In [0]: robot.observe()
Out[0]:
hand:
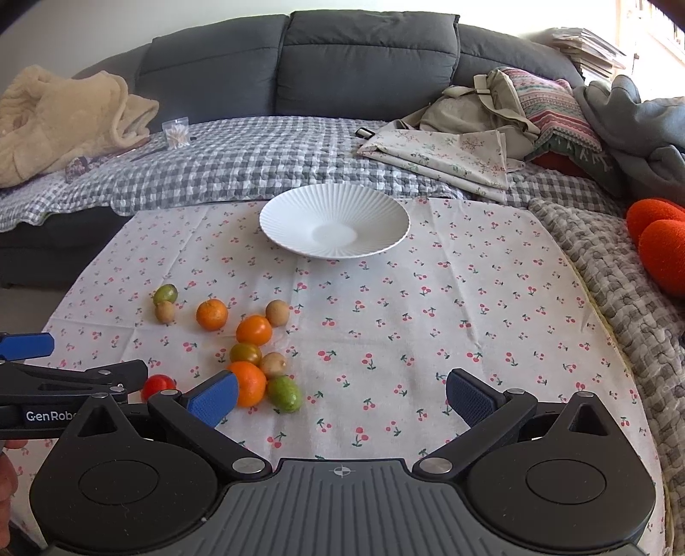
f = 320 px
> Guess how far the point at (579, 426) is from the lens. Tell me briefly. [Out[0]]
Close to 6.7cm.
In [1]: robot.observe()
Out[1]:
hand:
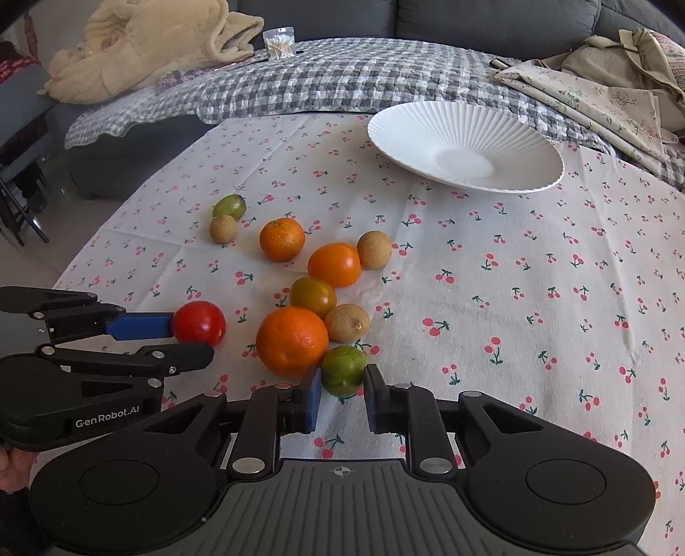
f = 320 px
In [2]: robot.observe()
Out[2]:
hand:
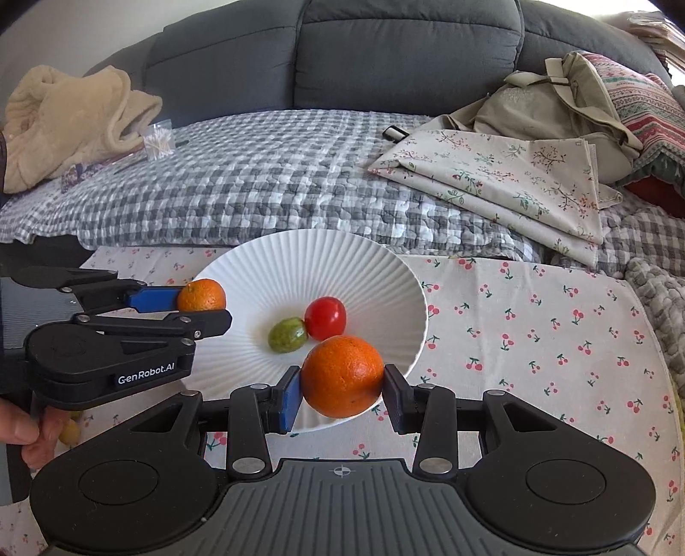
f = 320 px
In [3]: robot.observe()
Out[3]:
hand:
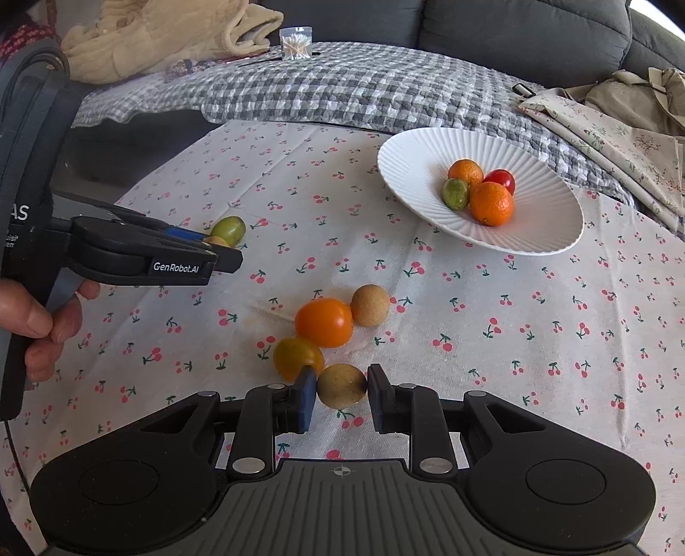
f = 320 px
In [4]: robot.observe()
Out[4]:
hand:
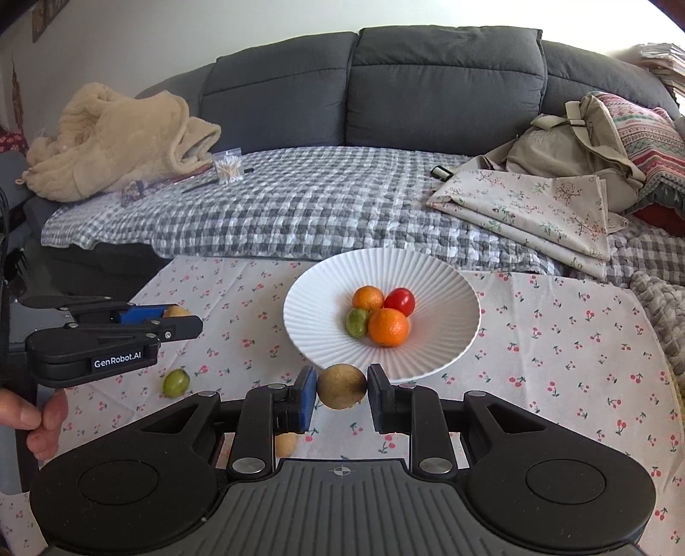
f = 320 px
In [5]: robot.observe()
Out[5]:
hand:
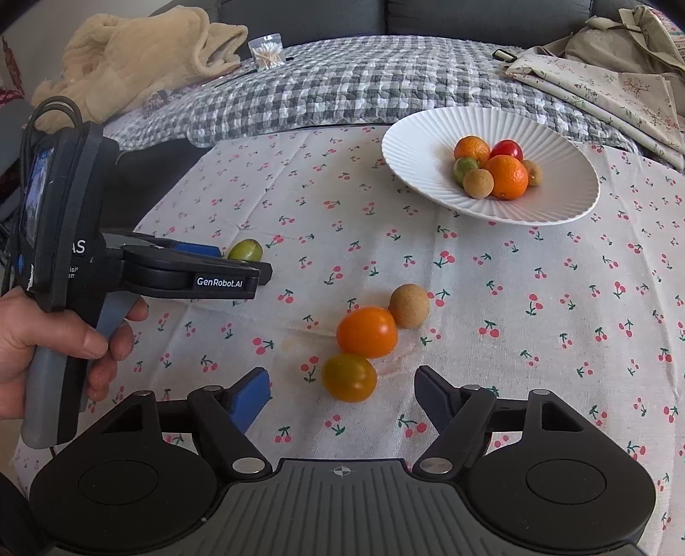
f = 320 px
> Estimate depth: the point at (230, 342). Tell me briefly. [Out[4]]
It's 37.7cm away.
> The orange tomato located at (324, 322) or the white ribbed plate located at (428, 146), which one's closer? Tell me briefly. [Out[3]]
The orange tomato is in front.
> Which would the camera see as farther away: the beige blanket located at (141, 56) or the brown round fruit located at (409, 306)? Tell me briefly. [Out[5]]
That would be the beige blanket.
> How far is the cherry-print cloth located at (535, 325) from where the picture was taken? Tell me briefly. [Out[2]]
It's 26.5cm away.
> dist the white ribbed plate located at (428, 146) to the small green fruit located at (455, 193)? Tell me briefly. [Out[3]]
Around 8.9cm.
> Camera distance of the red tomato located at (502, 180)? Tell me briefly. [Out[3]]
The depth is 27.7cm.
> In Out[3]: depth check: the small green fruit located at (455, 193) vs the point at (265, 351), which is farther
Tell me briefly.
The small green fruit located at (455, 193) sits farther back.
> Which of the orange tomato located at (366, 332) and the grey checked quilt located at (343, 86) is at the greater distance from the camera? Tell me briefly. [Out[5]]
Probably the grey checked quilt.
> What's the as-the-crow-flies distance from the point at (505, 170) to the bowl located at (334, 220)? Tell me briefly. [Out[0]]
My estimate is 37.4cm.
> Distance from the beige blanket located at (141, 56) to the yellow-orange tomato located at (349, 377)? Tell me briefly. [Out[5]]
It comes to 122.1cm.
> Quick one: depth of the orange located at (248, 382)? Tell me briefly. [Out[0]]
26.0cm, roughly.
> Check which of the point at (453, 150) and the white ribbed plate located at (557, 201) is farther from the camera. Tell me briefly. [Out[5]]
I'd go with the point at (453, 150).
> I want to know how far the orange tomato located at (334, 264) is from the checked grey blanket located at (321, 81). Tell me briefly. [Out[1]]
I get 40.0cm.
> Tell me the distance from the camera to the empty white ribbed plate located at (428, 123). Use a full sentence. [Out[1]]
The camera is 34.4cm from the empty white ribbed plate located at (428, 123).
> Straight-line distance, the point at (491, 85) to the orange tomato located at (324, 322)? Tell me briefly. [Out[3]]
Roughly 59.2cm.
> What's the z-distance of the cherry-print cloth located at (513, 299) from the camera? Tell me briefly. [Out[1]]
Estimated at 20.9cm.
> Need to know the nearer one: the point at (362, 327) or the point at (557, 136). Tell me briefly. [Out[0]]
The point at (362, 327).
